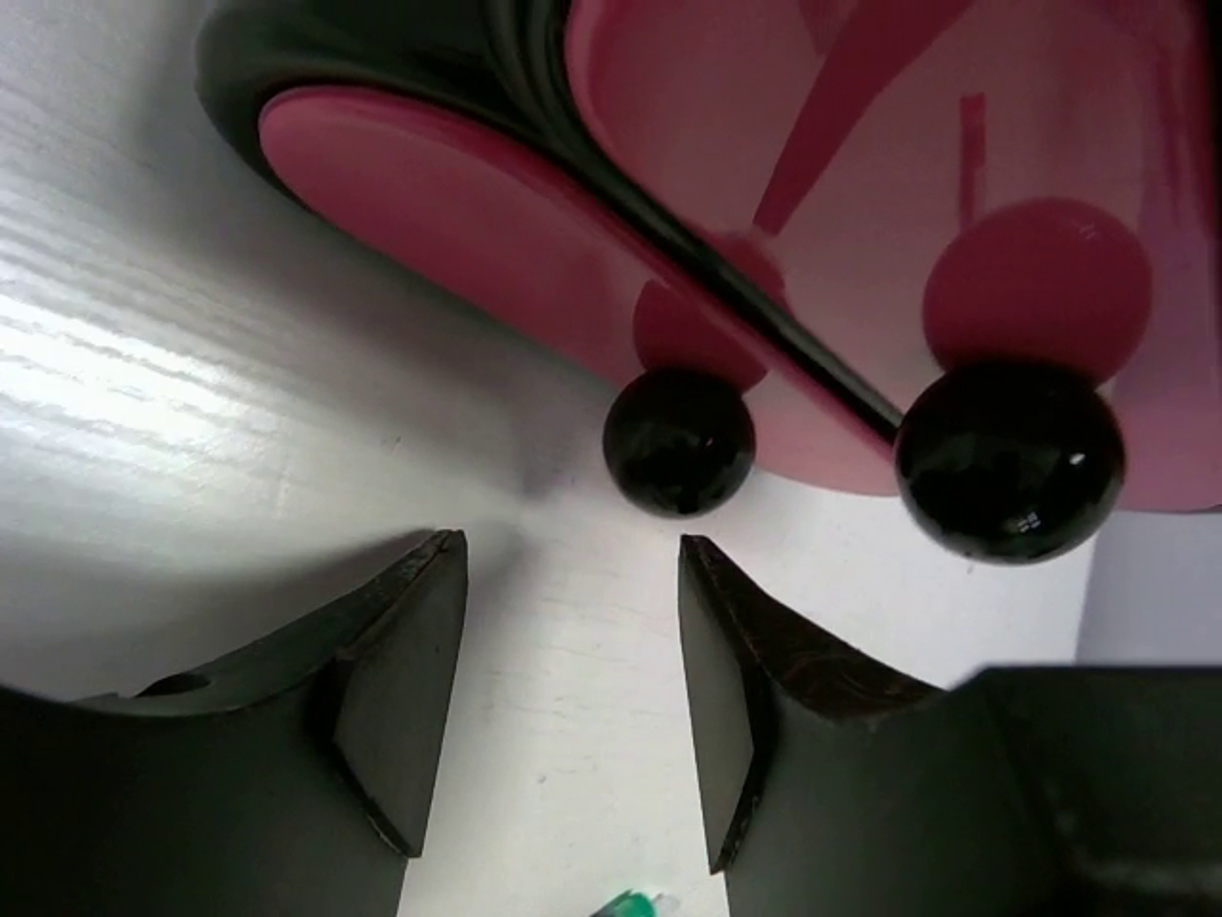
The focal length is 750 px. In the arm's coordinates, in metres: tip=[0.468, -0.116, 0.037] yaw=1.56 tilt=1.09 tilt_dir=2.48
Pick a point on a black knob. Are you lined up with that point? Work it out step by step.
Black knob: at (1007, 447)
Going straight down, the gripper lands at: (498, 536)
Error right in the picture: about 0.004 m
Error up in the picture: about 0.024 m
Picture right, in the arm's axes = (cos(yaw), sin(yaw)) = (cos(1.56), sin(1.56)) = (0.011, 1.000)
Picture up, in the arm's axes = (-sin(yaw), cos(yaw)) = (-1.000, 0.011)
Move = error right * picture right + error up * picture up = 0.004 * (0.011, 1.000) + 0.024 * (-1.000, 0.011) = (-0.024, 0.004) m
New position = tip + move = (0.468, -0.116) + (-0.024, 0.004) = (0.444, -0.112) m
Length of the move = sqrt((-0.024)^2 + 0.004^2) = 0.024 m
Lined up (within 0.02 m)? 0.024 >= 0.02, so no
